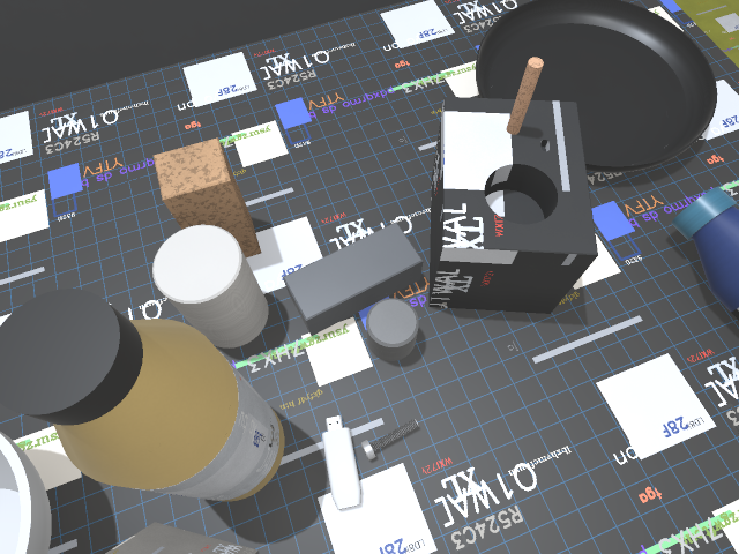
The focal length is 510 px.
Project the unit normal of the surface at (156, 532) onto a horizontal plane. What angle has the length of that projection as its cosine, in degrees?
17
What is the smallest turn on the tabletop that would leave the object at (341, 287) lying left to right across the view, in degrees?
29
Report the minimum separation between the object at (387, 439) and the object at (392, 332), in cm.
3.3
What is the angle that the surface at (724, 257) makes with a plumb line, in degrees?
21
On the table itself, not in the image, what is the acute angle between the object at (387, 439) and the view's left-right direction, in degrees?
28
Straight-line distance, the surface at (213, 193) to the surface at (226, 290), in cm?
5.1
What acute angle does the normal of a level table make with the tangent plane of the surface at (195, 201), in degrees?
0
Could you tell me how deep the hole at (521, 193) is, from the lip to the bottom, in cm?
2.2
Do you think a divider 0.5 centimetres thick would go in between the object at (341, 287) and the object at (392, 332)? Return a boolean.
True
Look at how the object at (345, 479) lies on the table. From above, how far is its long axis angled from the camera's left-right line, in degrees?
78
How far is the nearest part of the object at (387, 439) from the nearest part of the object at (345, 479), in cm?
0.4
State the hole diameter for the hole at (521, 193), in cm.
3.4
